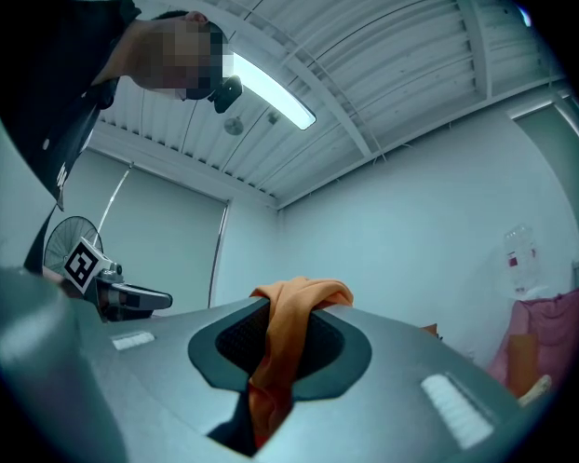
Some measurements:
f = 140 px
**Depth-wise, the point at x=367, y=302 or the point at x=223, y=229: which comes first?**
the point at x=367, y=302

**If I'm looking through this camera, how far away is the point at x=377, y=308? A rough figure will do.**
approximately 1.2 metres

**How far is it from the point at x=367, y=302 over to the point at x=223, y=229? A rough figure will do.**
approximately 2.1 metres

